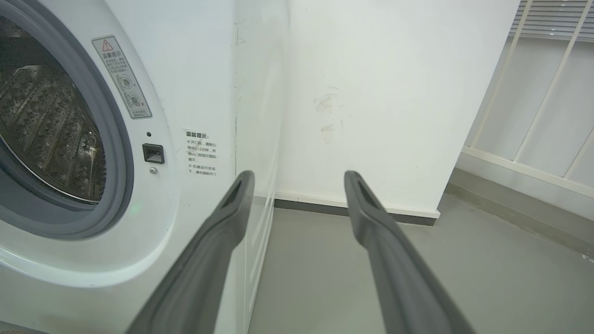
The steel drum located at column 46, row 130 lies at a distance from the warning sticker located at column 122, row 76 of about 52.4cm.
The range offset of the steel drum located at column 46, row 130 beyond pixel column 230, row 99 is 31.5cm.
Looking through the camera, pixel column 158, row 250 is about 30.5cm away.
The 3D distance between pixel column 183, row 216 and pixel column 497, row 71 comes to 158.5cm.
